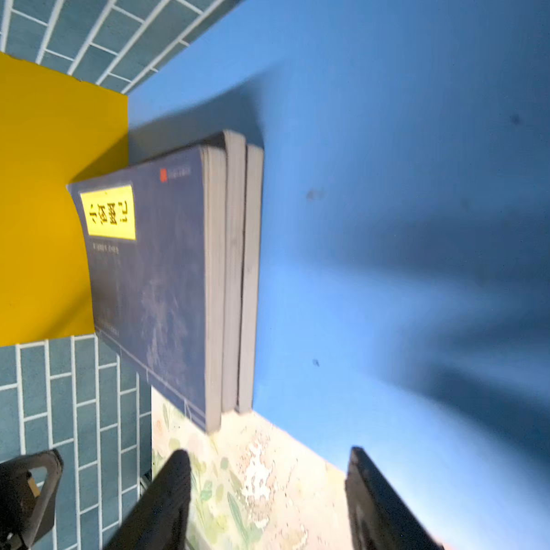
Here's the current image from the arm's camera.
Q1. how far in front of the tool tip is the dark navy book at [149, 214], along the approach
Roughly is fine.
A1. Approx. 11 centimeters.

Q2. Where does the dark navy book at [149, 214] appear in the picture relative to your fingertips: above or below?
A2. Above.

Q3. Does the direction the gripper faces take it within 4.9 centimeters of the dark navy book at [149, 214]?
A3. no

